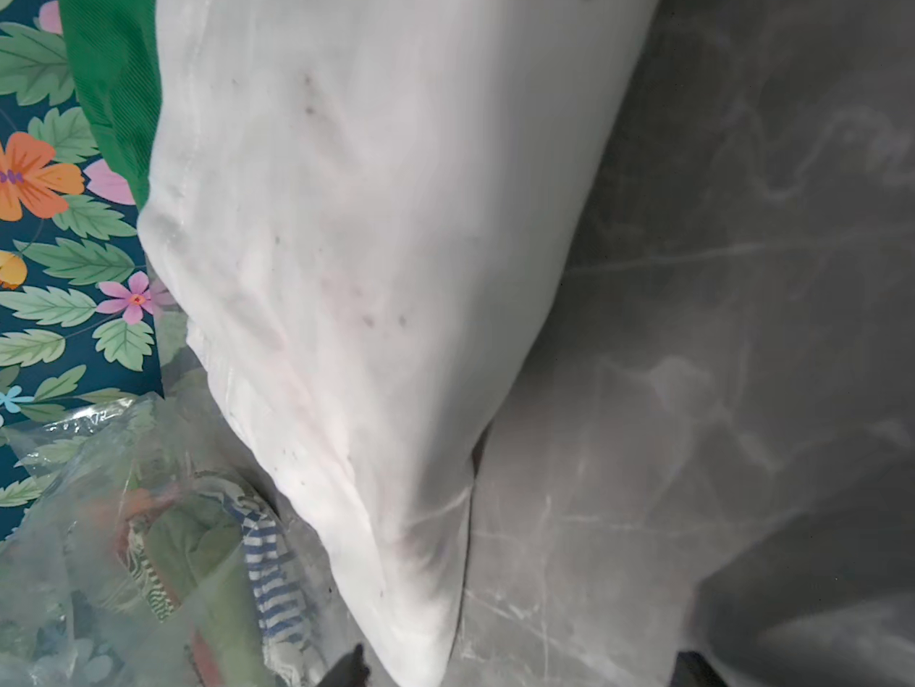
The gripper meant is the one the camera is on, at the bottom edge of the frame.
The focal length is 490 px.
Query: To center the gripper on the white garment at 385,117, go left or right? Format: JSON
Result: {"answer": "left"}
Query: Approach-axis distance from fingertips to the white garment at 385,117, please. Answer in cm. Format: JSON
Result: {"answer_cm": 3.5}
